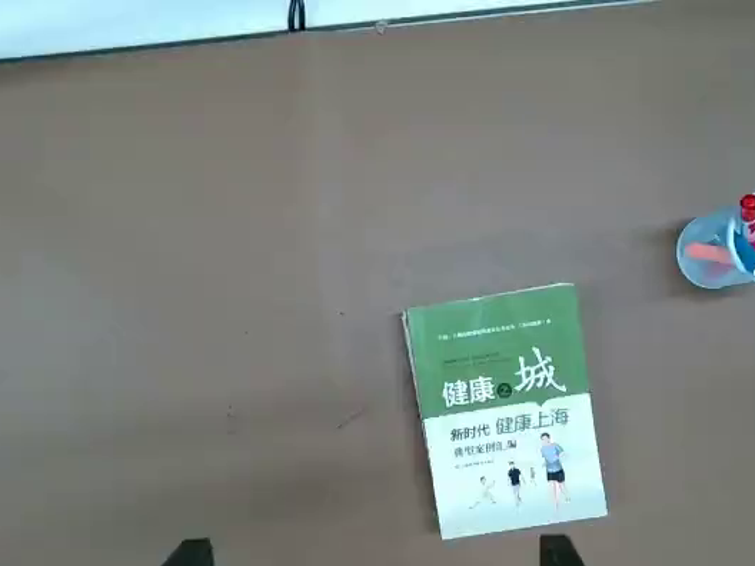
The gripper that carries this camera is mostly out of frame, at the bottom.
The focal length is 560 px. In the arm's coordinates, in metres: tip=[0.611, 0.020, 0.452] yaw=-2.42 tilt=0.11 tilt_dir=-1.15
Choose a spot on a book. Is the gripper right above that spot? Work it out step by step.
Book: pixel (498, 360)
Where the gripper would land: (392, 393)
Offset right in the image: about 0.108 m
Offset up in the image: about 0.036 m
Image right, in the arm's axes = (cos(yaw), sin(yaw)) = (cos(-2.42), sin(-2.42)) = (-0.751, -0.661)
Image up, in the arm's axes = (-sin(yaw), cos(yaw)) = (0.661, -0.751)
Move = offset right * image right + offset up * image up = 0.108 * (-0.751, -0.661) + 0.036 * (0.661, -0.751) = (-0.057, -0.098) m
Target = tip + move = (0.611, 0.020) + (-0.057, -0.098) = (0.554, -0.078) m
Length of the move = sqrt((-0.057)^2 + (-0.098)^2) = 0.113 m
Lined up (within 0.02 m)? 0.113 >= 0.02, so no
